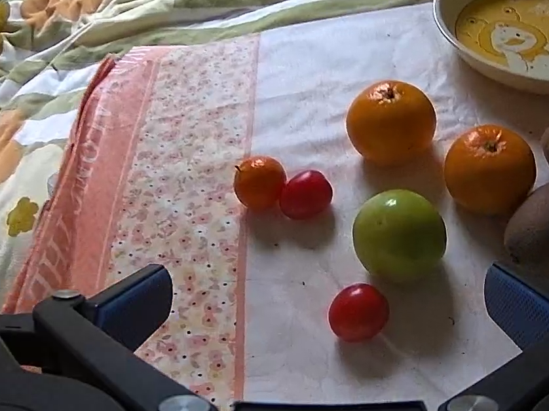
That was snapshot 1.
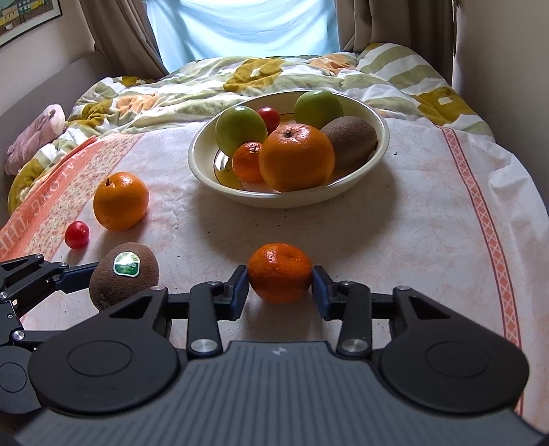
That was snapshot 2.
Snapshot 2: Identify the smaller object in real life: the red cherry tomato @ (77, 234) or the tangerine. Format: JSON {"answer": "red cherry tomato"}
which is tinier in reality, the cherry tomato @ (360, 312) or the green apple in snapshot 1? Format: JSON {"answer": "cherry tomato"}
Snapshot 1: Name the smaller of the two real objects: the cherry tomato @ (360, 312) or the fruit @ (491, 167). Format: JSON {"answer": "cherry tomato"}
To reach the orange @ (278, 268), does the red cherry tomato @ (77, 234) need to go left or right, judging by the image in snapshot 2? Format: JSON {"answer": "right"}
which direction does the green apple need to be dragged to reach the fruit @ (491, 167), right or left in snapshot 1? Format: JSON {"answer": "right"}
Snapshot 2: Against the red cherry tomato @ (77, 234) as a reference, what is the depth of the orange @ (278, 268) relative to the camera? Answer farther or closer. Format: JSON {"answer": "closer"}
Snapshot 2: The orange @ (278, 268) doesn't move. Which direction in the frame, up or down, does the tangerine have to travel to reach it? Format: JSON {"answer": "down"}
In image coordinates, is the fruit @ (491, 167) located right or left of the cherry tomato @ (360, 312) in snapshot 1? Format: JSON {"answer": "right"}
